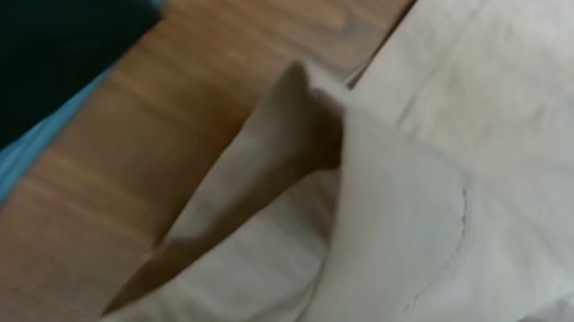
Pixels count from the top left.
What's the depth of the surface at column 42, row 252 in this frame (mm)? 226 millimeters
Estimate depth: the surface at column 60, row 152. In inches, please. 9 inches
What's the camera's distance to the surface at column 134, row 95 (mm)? 226 millimeters
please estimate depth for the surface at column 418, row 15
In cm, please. 23 centimeters
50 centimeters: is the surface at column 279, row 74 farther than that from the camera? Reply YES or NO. NO
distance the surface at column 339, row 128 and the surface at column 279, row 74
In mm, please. 38 millimeters
